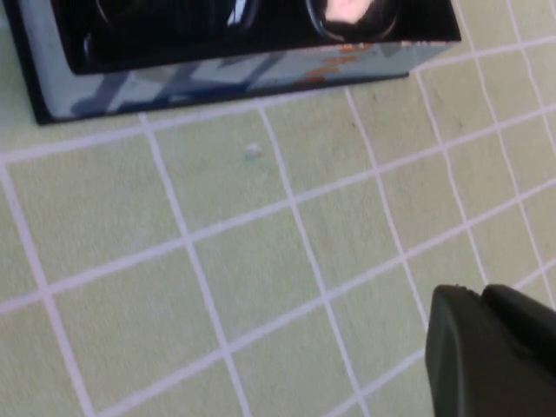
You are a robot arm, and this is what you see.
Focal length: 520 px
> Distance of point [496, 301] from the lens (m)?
0.101
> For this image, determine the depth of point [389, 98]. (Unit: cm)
25.0
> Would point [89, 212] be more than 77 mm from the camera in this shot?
Yep.
